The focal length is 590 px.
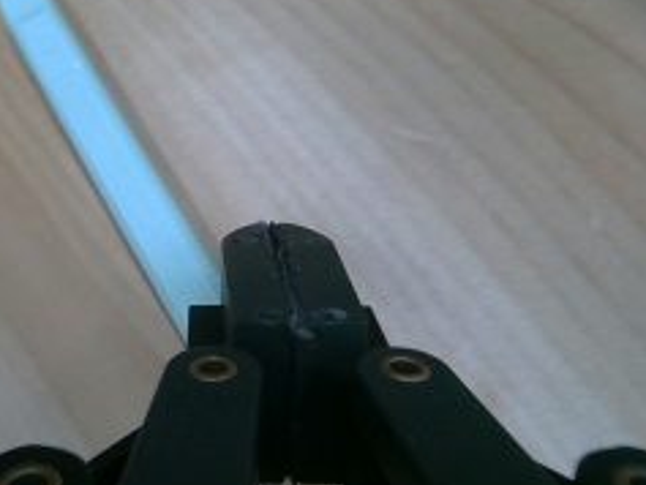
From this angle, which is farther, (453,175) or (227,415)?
(453,175)

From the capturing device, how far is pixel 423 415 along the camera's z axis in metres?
0.066

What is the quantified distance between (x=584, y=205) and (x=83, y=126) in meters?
0.105

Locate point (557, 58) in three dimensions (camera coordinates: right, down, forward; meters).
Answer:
(0.049, -0.039, 0.135)

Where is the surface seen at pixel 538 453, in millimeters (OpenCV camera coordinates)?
(38, 38, 114)

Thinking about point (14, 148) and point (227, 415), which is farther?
point (14, 148)

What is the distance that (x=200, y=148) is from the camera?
12.5cm

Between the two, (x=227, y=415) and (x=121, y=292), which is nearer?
(x=227, y=415)

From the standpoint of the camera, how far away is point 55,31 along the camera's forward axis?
0.419 feet

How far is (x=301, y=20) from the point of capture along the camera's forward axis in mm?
134

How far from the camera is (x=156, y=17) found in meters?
0.132

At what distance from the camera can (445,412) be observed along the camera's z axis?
0.219ft

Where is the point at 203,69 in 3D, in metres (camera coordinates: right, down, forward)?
(-0.027, -0.039, 0.130)

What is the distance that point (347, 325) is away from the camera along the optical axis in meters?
0.078

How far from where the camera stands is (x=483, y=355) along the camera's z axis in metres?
0.118

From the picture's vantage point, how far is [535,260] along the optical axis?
12.4cm

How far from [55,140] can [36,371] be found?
5.0 centimetres

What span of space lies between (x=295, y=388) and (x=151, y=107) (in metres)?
0.077

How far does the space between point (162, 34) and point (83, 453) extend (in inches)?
3.62

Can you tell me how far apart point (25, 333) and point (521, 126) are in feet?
0.363

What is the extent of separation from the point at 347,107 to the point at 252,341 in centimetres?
6.9
